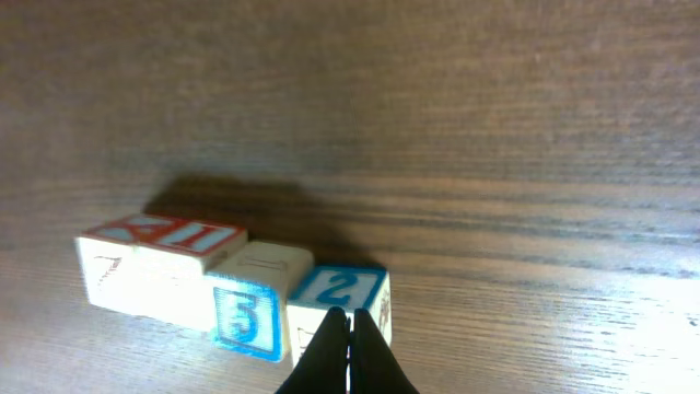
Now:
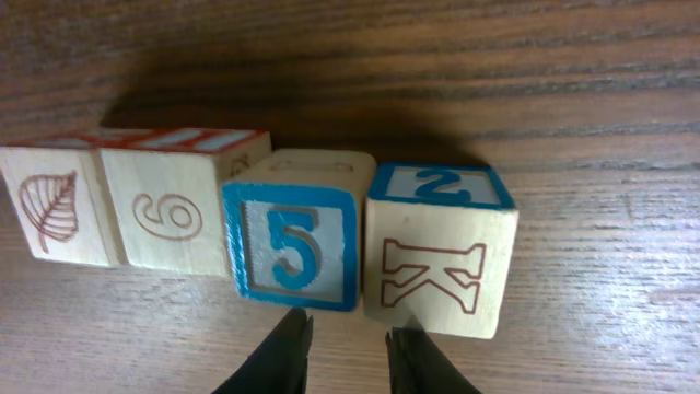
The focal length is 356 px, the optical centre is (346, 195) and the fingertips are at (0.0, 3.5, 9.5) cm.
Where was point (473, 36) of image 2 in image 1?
[370, 186]
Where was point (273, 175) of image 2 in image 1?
[237, 270]
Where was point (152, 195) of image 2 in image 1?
[165, 276]
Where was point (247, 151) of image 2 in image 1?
[226, 248]
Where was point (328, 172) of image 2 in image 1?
[271, 270]
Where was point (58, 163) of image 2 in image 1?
[112, 250]
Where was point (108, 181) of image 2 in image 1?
[140, 264]
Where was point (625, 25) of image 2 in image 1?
[462, 190]
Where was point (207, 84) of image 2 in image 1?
[209, 195]
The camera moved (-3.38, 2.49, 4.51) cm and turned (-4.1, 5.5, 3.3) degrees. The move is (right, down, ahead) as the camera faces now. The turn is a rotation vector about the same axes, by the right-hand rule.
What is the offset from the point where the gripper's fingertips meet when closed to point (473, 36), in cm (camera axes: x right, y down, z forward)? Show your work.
In image 1: (370, 186)
Lens distortion: small
With the camera's turn undone = (370, 186) rotated by (4.1, -5.5, -3.3) degrees = (335, 160)
Disparity in x = 335 - 473 = -138 px
Pixels from centre = 335 - 346 = -11 px
Depth = (focal length · move right - pixels from centre · move ahead) / disparity = (356 · (-3.38) - (-11) · 4.51) / (-138) = (-1203.28 - (-49.61)) / (-138) = -1153.67 / (-138) = 8.4 cm
Right of the camera = (x - centre x) · depth / focal length = (473 - 346) · 8.4 / 356 = 3.0 cm
Down from the camera = (y - centre y) · depth / focal length = (36 - 195) · 8.4 / 356 = -3.8 cm
Offset = (right, down, depth) - fingertips = (3.0, -3.8, 8.4) - (0.0, 3.5, 9.5) = (3.0, -7.3, -1.1) cm
Would the fingertips close on that exact spot? no
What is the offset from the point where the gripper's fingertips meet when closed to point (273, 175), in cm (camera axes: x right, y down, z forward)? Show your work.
In image 1: (237, 270)
Lens distortion: small
With the camera's turn undone = (237, 270) rotated by (4.1, -5.5, -3.3) degrees = (204, 253)
Disparity in y = 253 - 175 = 78 px
Pixels from centre = 253 - 195 = 58 px
Depth = (focal length · move down - pixels from centre · move ahead) / disparity = (356 · 2.49 - 58 · 4.51) / 78 = (886.44 - 261.58) / 78 = 624.86 / 78 = 8.0 cm
Right of the camera = (x - centre x) · depth / focal length = (273 - 346) · 8.0 / 356 = -1.6 cm
Down from the camera = (y - centre y) · depth / focal length = (175 - 195) · 8.0 / 356 = -0.4 cm
Offset = (right, down, depth) - fingertips = (-1.6, -0.4, 8.0) - (0.0, 3.5, 9.5) = (-1.6, -3.9, -1.5) cm
Would the fingertips close on that exact spot? no
